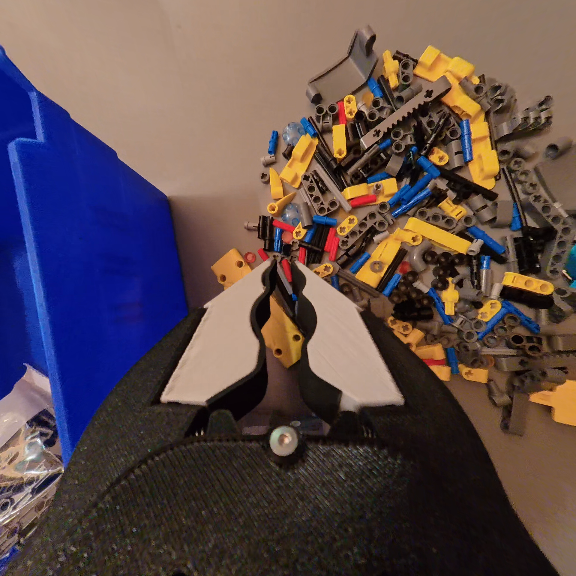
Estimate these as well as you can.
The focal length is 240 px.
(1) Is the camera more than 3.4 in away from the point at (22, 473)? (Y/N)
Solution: Y
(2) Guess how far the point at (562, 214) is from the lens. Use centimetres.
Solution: about 13.9 cm
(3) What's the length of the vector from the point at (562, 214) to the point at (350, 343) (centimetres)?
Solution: about 16.0 cm
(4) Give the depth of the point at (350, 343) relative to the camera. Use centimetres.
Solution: about 8.1 cm
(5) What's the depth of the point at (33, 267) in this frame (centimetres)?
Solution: about 8.0 cm
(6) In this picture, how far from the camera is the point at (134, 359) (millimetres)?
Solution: about 117 mm
